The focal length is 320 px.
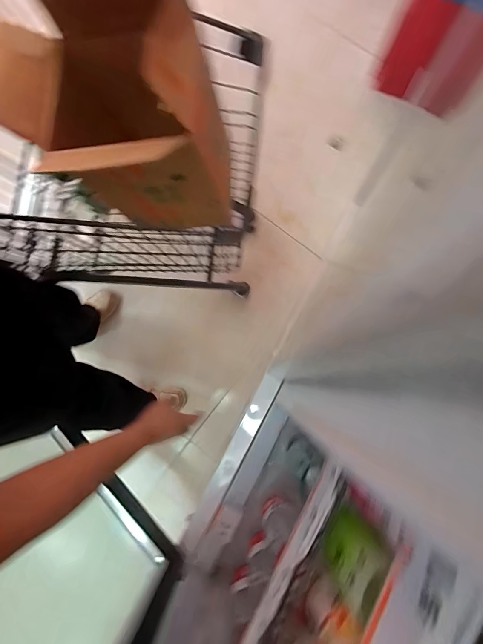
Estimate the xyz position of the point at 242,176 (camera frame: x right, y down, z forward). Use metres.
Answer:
(0.003, -0.332, 0.737)

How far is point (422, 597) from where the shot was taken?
186 millimetres

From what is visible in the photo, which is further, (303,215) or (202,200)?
(303,215)

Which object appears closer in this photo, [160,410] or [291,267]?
[160,410]

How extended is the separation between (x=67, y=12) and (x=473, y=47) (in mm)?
1045

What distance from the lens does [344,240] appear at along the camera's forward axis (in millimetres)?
1139

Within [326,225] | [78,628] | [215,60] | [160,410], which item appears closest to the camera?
[160,410]

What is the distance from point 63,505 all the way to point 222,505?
1.662 ft

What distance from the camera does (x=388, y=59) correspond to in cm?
108.0

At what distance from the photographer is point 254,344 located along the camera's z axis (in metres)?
1.059

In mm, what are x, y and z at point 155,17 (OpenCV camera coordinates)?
(-101, -358, 380)

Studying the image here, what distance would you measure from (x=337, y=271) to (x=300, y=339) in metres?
0.280

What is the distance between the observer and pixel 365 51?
1164 millimetres

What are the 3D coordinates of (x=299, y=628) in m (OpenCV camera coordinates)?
(0.069, 0.366, 0.386)

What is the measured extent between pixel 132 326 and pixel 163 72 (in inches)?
30.36

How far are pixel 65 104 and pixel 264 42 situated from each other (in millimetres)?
337

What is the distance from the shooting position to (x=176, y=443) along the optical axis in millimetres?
1031

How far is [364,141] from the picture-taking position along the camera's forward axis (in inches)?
45.35

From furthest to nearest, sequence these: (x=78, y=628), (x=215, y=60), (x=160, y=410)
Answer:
(x=78, y=628), (x=215, y=60), (x=160, y=410)

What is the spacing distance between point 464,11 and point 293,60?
1.738 feet

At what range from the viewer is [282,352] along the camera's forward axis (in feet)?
3.442

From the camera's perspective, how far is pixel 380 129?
114.2 centimetres
